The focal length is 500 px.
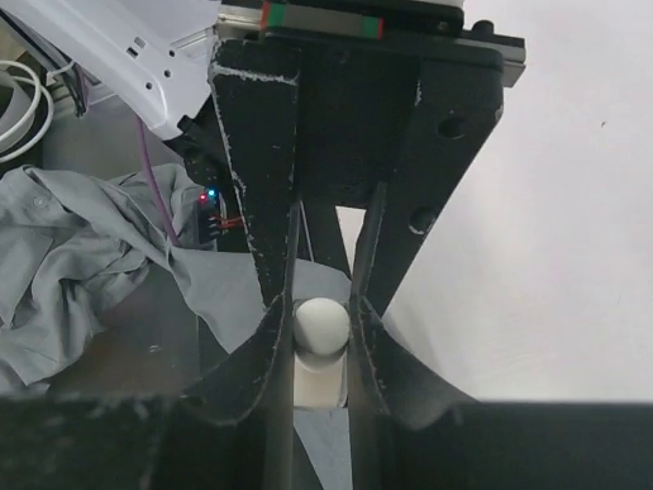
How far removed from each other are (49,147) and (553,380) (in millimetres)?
703

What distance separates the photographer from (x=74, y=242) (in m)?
0.51

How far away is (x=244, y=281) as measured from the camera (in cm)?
44.4

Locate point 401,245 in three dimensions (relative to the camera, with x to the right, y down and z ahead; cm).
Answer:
(2.3, 0.0, 15.4)

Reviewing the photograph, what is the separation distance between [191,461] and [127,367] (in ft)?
1.67

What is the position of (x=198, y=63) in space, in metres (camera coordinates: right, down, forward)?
(-0.106, -0.149, 0.408)

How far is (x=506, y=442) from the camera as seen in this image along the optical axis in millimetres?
32

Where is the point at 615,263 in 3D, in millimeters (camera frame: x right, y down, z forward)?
(242, 16, 409)

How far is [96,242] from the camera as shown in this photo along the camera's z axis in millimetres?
516

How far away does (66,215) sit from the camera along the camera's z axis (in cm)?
50.5

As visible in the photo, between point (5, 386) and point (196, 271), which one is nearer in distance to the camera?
point (196, 271)

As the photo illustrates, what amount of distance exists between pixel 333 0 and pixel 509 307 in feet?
1.16

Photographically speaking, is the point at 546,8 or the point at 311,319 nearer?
the point at 311,319

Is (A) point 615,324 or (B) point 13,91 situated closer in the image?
(A) point 615,324

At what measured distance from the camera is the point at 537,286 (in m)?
0.42

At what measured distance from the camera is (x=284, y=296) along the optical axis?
0.14 m

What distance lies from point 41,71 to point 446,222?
69.6cm

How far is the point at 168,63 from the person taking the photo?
1.300ft

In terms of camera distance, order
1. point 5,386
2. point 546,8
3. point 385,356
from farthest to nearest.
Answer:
point 546,8
point 5,386
point 385,356

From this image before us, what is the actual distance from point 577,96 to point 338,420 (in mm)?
388

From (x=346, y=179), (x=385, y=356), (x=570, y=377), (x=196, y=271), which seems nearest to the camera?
(x=385, y=356)

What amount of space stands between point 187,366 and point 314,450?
0.16m

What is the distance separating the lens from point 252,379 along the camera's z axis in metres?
0.09
